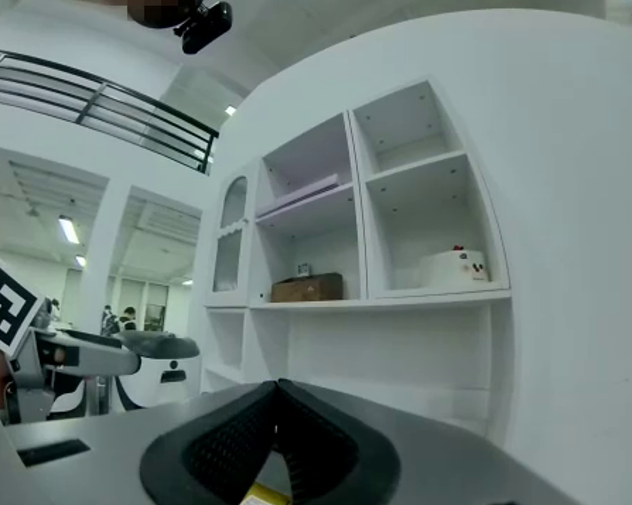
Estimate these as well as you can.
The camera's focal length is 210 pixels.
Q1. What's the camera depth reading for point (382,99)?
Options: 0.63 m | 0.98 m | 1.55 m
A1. 0.63 m

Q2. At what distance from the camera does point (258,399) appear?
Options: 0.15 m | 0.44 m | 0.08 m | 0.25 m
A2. 0.08 m

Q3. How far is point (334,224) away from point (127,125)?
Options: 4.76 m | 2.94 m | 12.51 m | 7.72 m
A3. 2.94 m

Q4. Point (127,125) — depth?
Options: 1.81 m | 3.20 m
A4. 1.81 m

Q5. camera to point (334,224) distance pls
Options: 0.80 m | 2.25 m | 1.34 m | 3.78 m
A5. 0.80 m

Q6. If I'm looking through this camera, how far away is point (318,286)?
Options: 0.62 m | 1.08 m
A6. 0.62 m

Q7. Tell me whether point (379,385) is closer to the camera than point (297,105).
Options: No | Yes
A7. Yes

